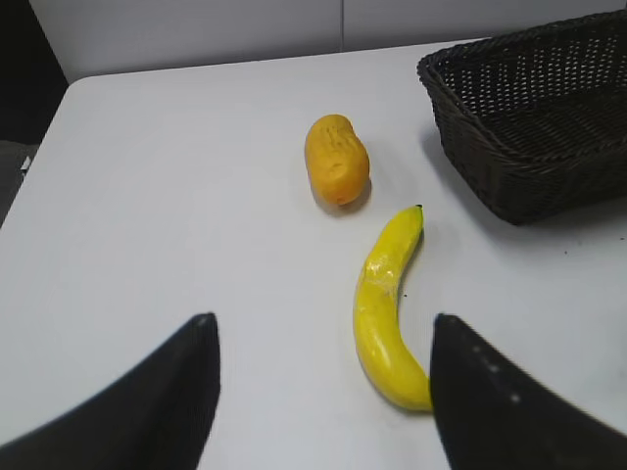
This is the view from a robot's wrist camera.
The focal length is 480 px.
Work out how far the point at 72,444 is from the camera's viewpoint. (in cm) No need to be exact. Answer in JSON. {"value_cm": 7}
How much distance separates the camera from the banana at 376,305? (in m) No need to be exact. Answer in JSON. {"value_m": 0.37}
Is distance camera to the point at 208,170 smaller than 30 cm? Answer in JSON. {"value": false}
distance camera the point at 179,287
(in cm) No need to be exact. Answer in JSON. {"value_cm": 44}
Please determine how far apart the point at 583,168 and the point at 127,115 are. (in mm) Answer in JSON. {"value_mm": 527}
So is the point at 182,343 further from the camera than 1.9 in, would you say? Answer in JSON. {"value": true}
